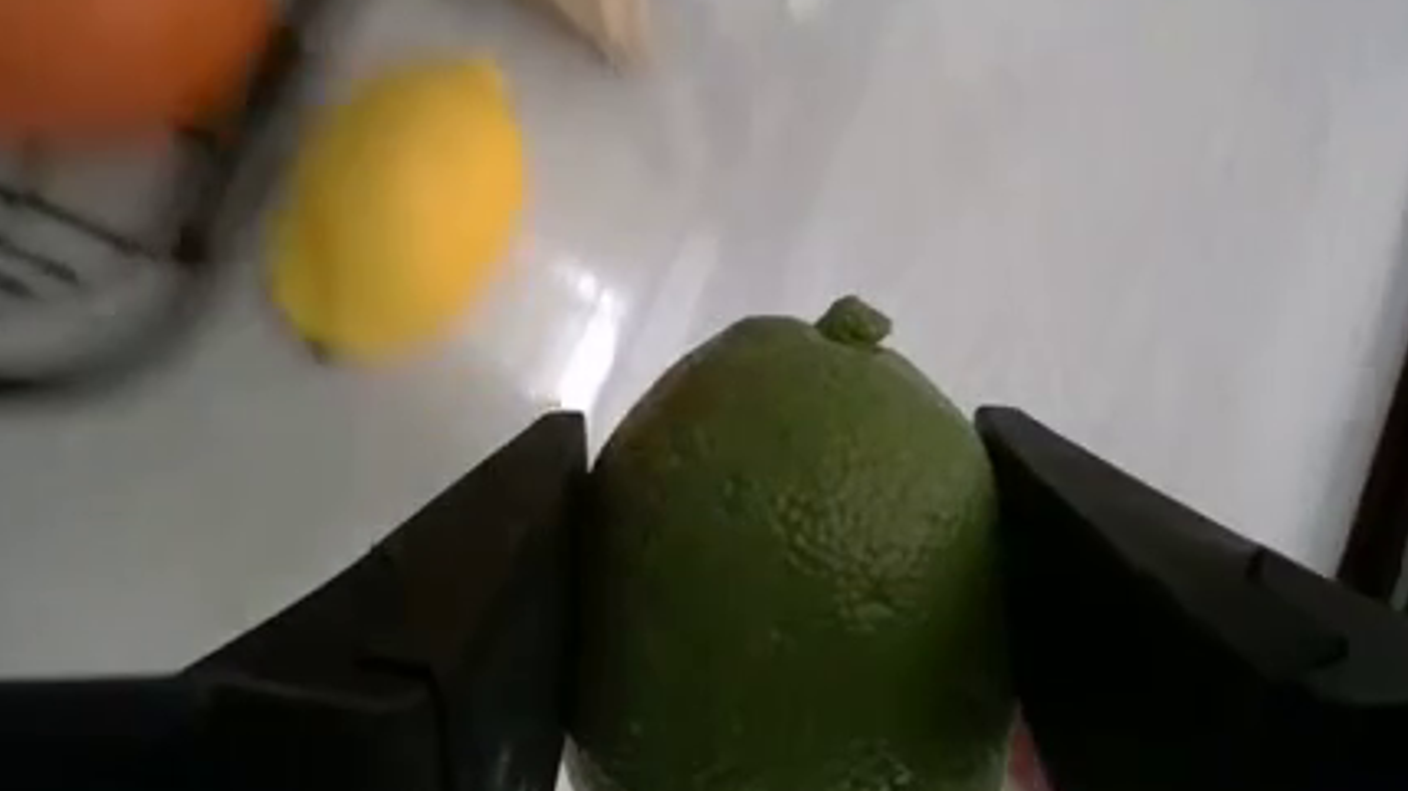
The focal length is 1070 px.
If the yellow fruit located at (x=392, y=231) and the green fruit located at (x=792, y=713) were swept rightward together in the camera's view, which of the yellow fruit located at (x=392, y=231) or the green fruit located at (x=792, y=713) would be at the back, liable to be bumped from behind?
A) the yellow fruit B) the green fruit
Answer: A) the yellow fruit
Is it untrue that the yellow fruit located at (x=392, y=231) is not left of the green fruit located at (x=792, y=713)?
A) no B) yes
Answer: B) yes
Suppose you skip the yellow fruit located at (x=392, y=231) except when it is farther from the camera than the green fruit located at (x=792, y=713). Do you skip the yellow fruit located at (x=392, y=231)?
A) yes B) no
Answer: B) no
